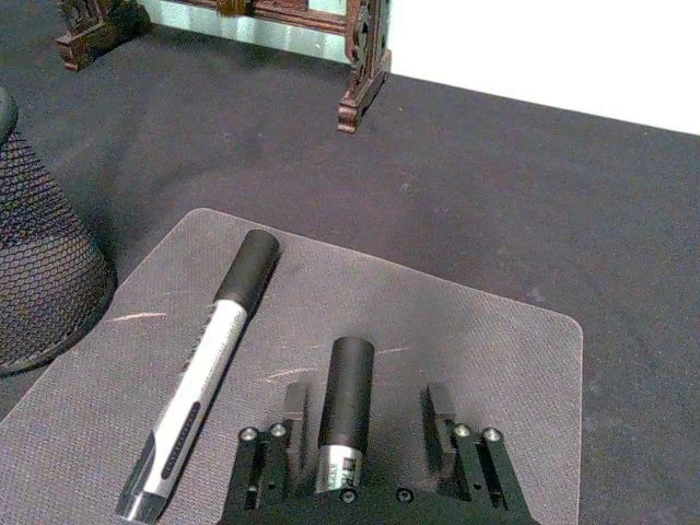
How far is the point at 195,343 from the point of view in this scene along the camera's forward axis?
7.48 inches

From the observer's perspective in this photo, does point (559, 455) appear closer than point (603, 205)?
Yes

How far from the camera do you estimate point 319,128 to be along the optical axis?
32.6 cm

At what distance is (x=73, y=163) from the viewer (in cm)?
29.4

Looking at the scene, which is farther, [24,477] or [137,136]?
[137,136]

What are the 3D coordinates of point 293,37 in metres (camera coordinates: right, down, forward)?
(-0.050, -0.210, 0.400)

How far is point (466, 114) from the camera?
1.127 ft

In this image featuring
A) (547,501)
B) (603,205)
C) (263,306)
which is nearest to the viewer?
(547,501)

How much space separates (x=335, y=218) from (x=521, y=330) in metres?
0.123

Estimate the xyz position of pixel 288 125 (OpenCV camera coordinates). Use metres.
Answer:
(-0.045, -0.105, 0.328)

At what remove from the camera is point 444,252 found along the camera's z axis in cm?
24.8

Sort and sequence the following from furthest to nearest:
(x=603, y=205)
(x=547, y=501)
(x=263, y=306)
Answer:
(x=603, y=205)
(x=263, y=306)
(x=547, y=501)

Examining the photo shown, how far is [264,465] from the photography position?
0.441 ft

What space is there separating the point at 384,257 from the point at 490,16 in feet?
0.719

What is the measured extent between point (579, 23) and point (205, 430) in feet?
1.165

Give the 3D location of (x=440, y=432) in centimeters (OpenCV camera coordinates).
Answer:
(3.1, 5.6, 14.3)

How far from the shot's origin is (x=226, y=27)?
0.417 metres

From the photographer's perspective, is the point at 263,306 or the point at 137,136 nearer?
the point at 263,306

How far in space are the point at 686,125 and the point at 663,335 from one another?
0.206 meters

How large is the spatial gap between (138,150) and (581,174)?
312mm

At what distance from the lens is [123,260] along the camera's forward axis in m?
0.238

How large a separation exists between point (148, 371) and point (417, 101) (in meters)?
0.284

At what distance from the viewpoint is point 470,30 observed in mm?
335
